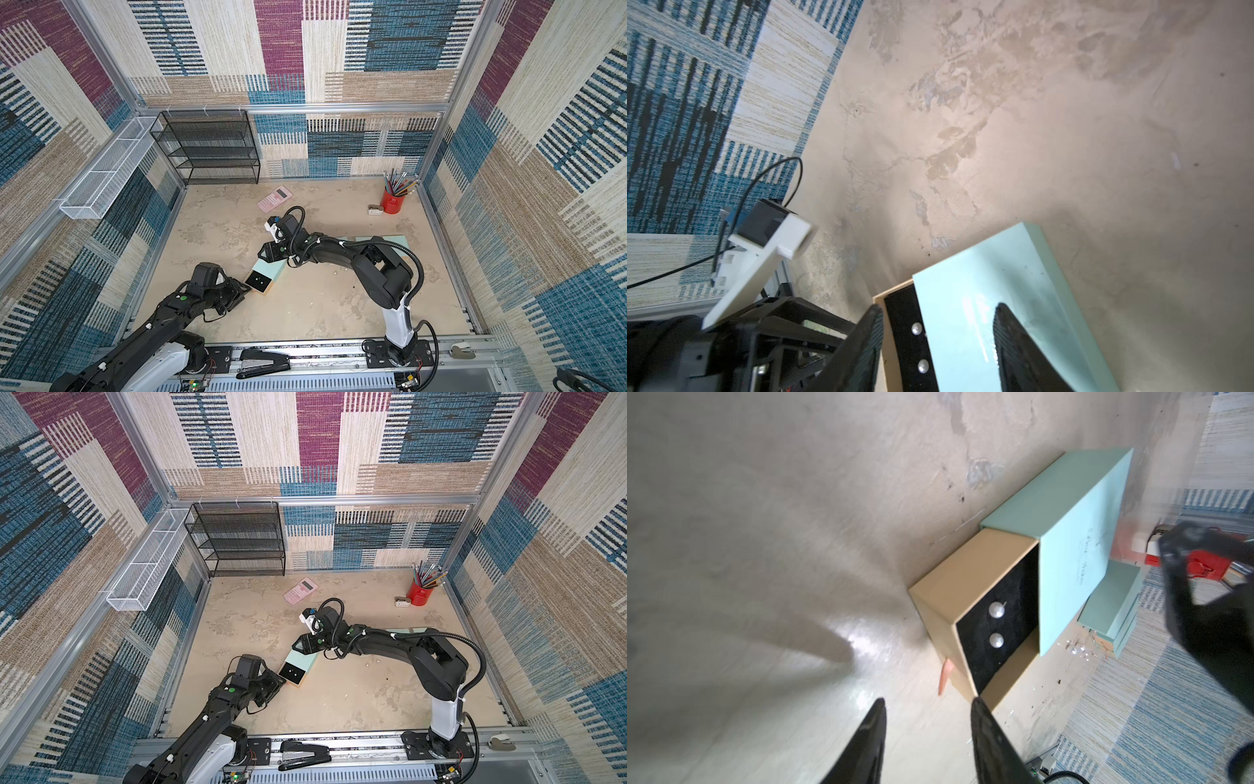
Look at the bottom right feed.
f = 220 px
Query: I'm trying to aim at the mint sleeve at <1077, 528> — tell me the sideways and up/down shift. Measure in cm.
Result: 7.8 right / 6.0 up
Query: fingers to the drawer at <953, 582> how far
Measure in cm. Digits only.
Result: 5.1
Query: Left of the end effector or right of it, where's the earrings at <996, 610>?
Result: right
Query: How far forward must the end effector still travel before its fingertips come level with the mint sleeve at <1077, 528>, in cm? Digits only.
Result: 5.2
